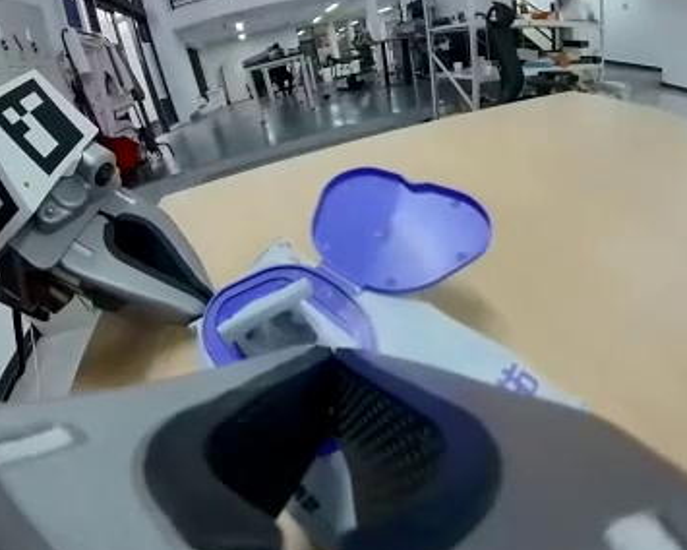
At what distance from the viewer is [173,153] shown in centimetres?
292.2

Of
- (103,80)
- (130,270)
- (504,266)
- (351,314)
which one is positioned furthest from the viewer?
(103,80)

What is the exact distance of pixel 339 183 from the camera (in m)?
0.191

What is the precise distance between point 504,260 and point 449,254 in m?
0.098

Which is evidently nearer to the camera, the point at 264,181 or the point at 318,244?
the point at 318,244

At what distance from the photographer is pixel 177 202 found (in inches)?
16.49

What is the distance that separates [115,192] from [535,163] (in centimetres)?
45.5

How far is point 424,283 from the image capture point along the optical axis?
14.3 cm

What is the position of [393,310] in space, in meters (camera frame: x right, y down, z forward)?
(0.024, 0.017, 0.140)

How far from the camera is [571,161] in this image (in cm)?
30.6

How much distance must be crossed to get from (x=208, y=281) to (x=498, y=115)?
23.41 inches

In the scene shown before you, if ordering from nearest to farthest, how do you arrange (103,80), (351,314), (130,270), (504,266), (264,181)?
(351,314) → (130,270) → (504,266) → (264,181) → (103,80)

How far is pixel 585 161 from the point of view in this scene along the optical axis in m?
0.299

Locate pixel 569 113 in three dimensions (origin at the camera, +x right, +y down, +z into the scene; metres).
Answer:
(0.466, -0.298, 0.443)

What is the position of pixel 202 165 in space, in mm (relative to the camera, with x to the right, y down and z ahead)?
(-1295, -951, 2343)

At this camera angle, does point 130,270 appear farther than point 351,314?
Yes

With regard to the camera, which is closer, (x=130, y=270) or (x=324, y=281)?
(x=324, y=281)

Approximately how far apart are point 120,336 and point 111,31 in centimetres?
559.3

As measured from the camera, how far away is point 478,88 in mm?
1857

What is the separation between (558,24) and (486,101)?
1138 millimetres

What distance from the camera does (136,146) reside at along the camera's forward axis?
2.133 meters

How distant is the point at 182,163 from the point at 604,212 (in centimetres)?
312.5

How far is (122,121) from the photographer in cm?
212.6
